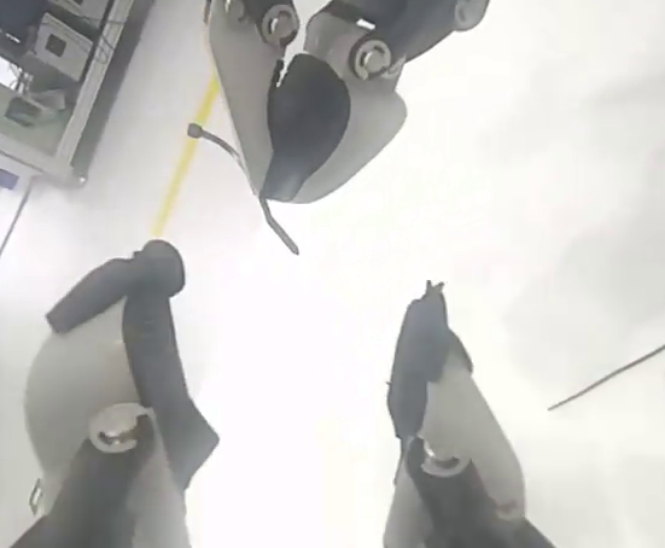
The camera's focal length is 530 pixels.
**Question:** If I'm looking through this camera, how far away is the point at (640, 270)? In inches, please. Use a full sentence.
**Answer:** The point at (640, 270) has a depth from the camera of 10.2 inches.

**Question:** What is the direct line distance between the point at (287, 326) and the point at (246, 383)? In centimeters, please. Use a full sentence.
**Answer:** The estimated distance from the point at (246, 383) to the point at (287, 326) is 6.3 centimeters.

